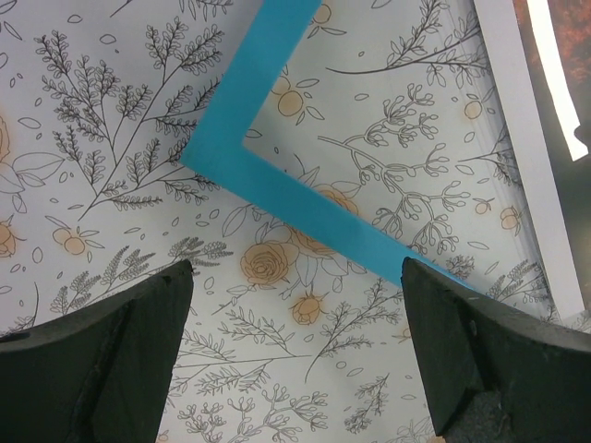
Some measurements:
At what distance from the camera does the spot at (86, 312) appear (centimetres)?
The camera is 9.1 centimetres from the spot at (86, 312).
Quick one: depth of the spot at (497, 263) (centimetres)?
Depth: 21.5 centimetres.
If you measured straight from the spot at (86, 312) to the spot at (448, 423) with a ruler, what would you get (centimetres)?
10.4 centimetres or so.
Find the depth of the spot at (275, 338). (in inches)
About 8.8 inches.
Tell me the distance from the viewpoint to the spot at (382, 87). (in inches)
Roughly 7.0 inches.
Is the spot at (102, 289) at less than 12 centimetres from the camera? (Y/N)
N
